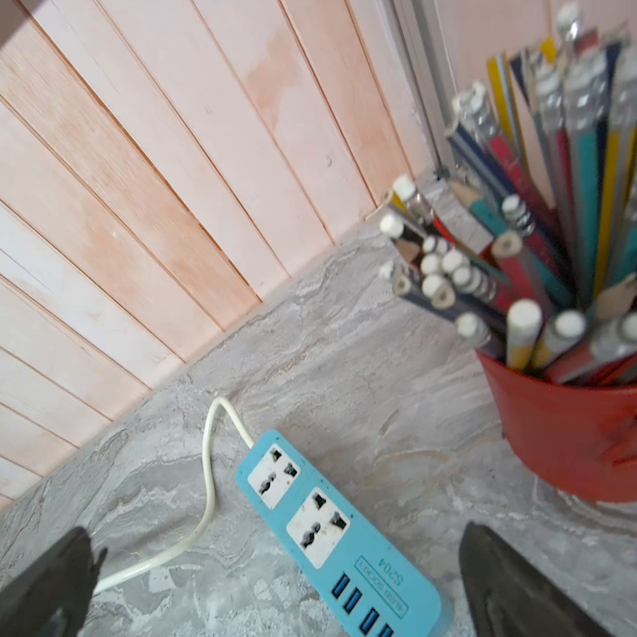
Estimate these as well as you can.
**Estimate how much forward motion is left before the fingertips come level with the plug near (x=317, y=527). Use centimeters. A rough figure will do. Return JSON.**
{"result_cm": 11}

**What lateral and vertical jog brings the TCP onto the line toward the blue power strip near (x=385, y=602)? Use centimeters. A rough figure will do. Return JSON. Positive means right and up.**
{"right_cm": 6, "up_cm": -13}

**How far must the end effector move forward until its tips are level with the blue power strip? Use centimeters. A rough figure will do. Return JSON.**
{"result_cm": 6}

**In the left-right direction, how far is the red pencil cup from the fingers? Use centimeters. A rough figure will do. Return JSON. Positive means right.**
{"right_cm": 14}

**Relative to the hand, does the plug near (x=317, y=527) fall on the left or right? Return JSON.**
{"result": "right"}

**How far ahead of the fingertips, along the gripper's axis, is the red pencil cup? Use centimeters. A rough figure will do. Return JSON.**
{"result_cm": 6}

